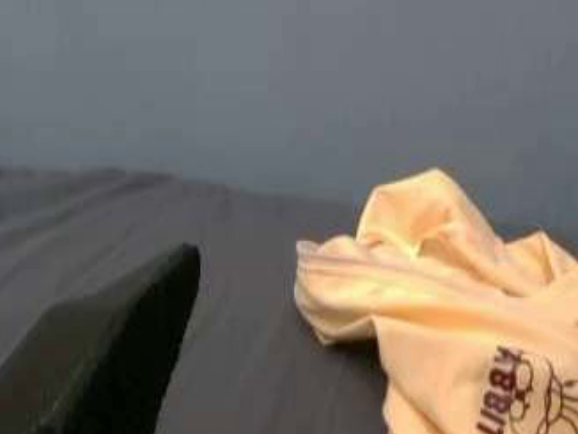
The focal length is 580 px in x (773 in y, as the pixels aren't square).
- Find out if the shirt seen at (561, 427) is farther than 20 centimetres from the camera
- yes
- Distance of the surface at (359, 385) from the lens, in cm? Roughly is fine. Spell it out.
- forty-three centimetres
- What distance separates the surface at (300, 186) from the camera, in cm? Roughly is fine. Spell it out.
- eighty-two centimetres
- Length of the straight line joining the surface at (52, 243) and the shirt seen at (561, 427), in cm? Roughly is fine. Spell it out.
- fifty-two centimetres
- Taking the surface at (52, 243) as the closer one, how much farther is the surface at (210, 78), in cm? Roughly is fine. Spell it out.
- nineteen centimetres
